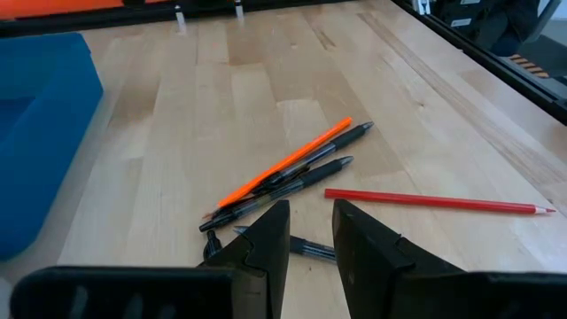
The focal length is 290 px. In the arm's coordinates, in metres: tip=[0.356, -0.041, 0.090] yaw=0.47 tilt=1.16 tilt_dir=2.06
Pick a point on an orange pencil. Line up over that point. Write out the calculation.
Orange pencil: at (314, 144)
Where the gripper would land: (309, 307)
Gap right in the image ≈ 0.012 m
Gap up in the image ≈ 0.141 m
Image right, in the arm's axes = (cos(yaw), sin(yaw)) = (cos(0.47), sin(0.47)) = (0.892, 0.453)
Image up, in the arm's axes = (-sin(yaw), cos(yaw)) = (-0.453, 0.892)
Move = gap right × image right + gap up × image up = 0.012 × (0.892, 0.453) + 0.141 × (-0.453, 0.892) = (-0.053, 0.131) m
Goal = tip + move = (0.356, -0.041) + (-0.053, 0.131) = (0.303, 0.090) m
Length of the move = √((-0.053)² + 0.131²) = 0.141 m
Lined up already (within 0.02 m)? 0.141 ≥ 0.02, so no
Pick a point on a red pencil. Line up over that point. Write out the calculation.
Red pencil: at (373, 196)
Where the gripper would land: (309, 307)
Gap right in the image ≈ 0.056 m
Gap up in the image ≈ 0.081 m
Image right, in the arm's axes = (cos(yaw), sin(yaw)) = (cos(0.47), sin(0.47)) = (0.892, 0.453)
Image up, in the arm's axes = (-sin(yaw), cos(yaw)) = (-0.453, 0.892)
Move = gap right × image right + gap up × image up = 0.056 × (0.892, 0.453) + 0.081 × (-0.453, 0.892) = (0.013, 0.098) m
Goal = tip + move = (0.356, -0.041) + (0.013, 0.098) = (0.369, 0.057) m
Length of the move = √(0.013² + 0.098²) = 0.099 m
Lined up already (within 0.02 m)? 0.099 ≥ 0.02, so no
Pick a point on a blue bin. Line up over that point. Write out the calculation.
Blue bin: at (50, 83)
Where the gripper would land: (309, 307)
Gap right in the image ≈ -0.216 m
Gap up in the image ≈ 0.158 m
Image right, in the arm's axes = (cos(yaw), sin(yaw)) = (cos(0.47), sin(0.47)) = (0.892, 0.453)
Image up, in the arm's axes = (-sin(yaw), cos(yaw)) = (-0.453, 0.892)
Move = gap right × image right + gap up × image up = -0.216 × (0.892, 0.453) + 0.158 × (-0.453, 0.892) = (-0.264, 0.043) m
Goal = tip + move = (0.356, -0.041) + (-0.264, 0.043) = (0.092, 0.002) m
Length of the move = √((-0.264)² + 0.043²) = 0.267 m
Lined up already (within 0.02 m)? 0.267 ≥ 0.02, so no
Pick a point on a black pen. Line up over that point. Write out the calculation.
Black pen: at (349, 136)
Where the gripper would land: (309, 307)
Gap right in the image ≈ 0.047 m
Gap up in the image ≈ 0.148 m
Image right, in the arm's axes = (cos(yaw), sin(yaw)) = (cos(0.47), sin(0.47)) = (0.892, 0.453)
Image up, in the arm's axes = (-sin(yaw), cos(yaw)) = (-0.453, 0.892)
Move = gap right × image right + gap up × image up = 0.047 × (0.892, 0.453) + 0.148 × (-0.453, 0.892) = (-0.025, 0.153) m
Goal = tip + move = (0.356, -0.041) + (-0.025, 0.153) = (0.331, 0.112) m
Length of the move = √((-0.025)² + 0.153²) = 0.155 m
Lined up already (within 0.02 m)? 0.155 ≥ 0.02, so no
